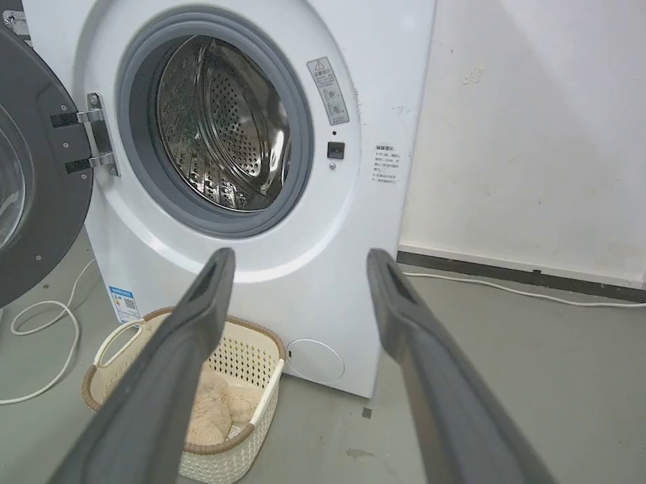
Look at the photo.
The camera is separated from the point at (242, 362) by 64.0 centimetres.
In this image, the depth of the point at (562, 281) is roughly 98.2 centimetres.
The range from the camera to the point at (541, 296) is 96.8 centimetres.
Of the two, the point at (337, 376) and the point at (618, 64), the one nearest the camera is the point at (337, 376).
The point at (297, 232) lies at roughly 51.7 centimetres from the camera.
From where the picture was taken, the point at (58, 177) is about 48.3 centimetres away.
